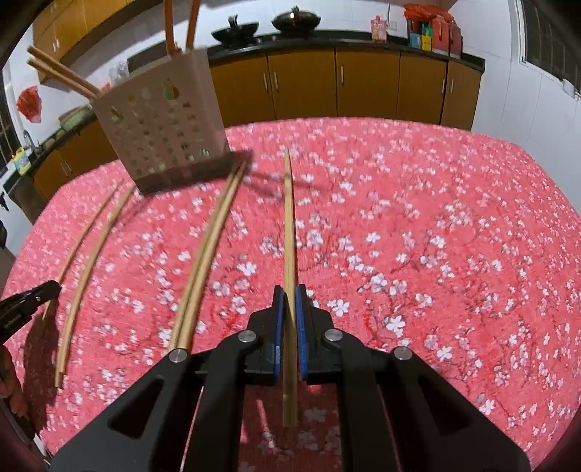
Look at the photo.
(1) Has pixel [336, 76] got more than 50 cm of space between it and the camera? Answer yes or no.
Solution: yes
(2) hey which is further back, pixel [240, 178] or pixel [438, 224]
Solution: pixel [240, 178]
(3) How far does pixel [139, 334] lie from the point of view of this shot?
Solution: 12.2 cm
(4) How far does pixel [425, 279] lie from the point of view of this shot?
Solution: 13.0 cm
